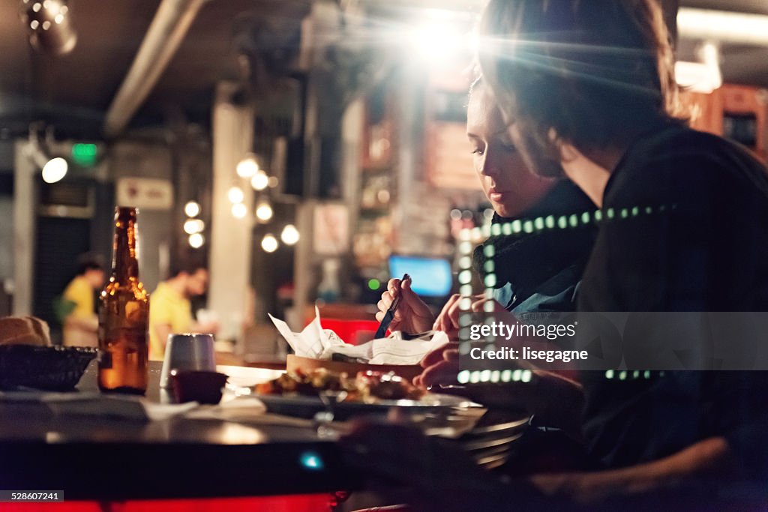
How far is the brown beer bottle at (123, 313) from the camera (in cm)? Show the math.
Endpoints: (124, 207), (123, 393)
Physical size ≈ 31.0 cm
Size in pixels = √((124 − 123)² + (393 − 207)²) = 186 px
Focal length ≈ 760 px
Depth = focal length × physical size / size in pixels = 760 × 31.0 / 186 = 126.7 cm
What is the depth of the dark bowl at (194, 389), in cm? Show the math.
Endpoints: (168, 383), (225, 386)
Physical size ≈ 8.0 cm
Size in pixels = √((225 − 168)² + (386 − 383)²) = 57 px
Depth = focal length × physical size / size in pixels = 760 × 8.0 / 57 = 106.7 cm
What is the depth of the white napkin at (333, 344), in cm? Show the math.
Endpoints: (272, 322), (448, 338)
Physical size ≈ 30.5 cm
Size in pixels = √((448 − 272)² + (338 − 322)²) = 177 px
Depth = focal length × physical size / size in pixels = 760 × 30.5 / 177 = 131.0 cm
